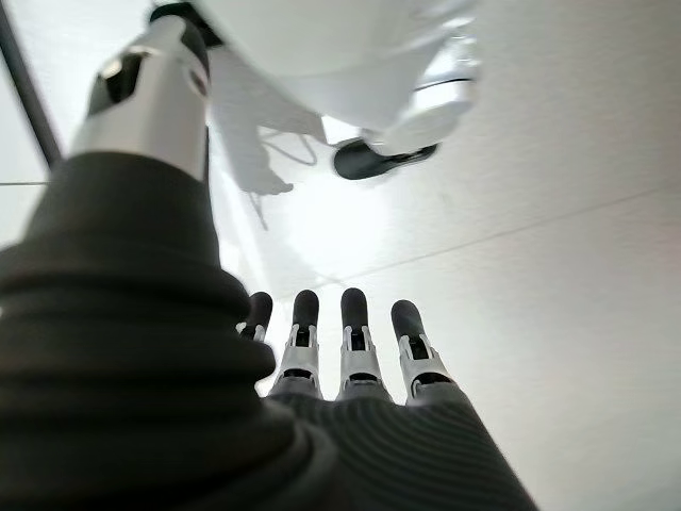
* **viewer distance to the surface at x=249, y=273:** 63 centimetres
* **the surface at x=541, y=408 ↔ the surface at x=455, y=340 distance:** 26 centimetres
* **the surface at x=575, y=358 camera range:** 73 centimetres
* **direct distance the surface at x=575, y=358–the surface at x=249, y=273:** 72 centimetres
